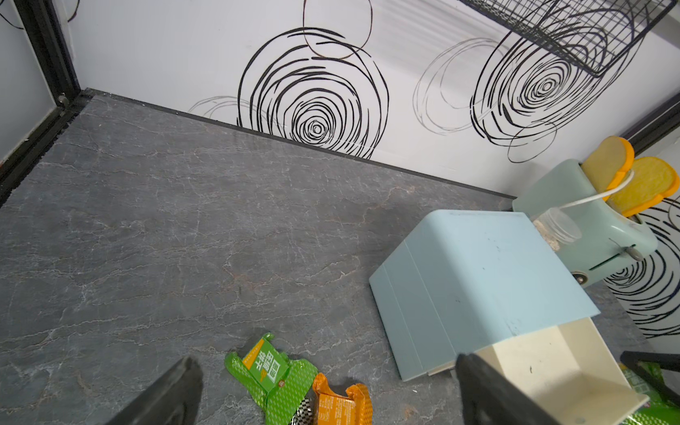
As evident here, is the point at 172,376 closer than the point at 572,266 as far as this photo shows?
Yes

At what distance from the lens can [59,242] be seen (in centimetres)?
28.8

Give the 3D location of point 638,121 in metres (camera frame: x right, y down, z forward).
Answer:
(0.750, -0.215, 0.717)

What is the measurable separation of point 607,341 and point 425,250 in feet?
1.73

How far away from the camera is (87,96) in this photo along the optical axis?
17.02 inches

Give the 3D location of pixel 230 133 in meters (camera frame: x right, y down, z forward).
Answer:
(-0.205, -0.137, 0.495)

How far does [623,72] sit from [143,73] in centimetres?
97.5

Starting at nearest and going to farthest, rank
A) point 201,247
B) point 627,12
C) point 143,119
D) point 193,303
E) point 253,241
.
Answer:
point 193,303, point 201,247, point 253,241, point 143,119, point 627,12

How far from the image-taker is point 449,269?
10.87 inches

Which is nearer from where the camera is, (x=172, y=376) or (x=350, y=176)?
(x=172, y=376)

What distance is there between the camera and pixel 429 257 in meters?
0.30

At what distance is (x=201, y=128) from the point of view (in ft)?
1.55

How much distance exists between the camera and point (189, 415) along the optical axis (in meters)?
0.09

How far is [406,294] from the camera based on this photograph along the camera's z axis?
1.091 feet

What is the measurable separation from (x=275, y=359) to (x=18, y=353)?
0.23 metres

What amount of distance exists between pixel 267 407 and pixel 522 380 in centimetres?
26.0

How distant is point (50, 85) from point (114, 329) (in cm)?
41.6

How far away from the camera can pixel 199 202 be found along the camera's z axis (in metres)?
0.39

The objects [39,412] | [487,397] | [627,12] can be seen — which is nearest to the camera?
[487,397]

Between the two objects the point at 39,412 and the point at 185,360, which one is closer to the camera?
the point at 185,360

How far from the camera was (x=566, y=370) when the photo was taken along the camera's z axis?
0.32m

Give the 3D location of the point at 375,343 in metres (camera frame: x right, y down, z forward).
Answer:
(0.046, 0.162, 0.364)

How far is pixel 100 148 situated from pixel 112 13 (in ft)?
0.65
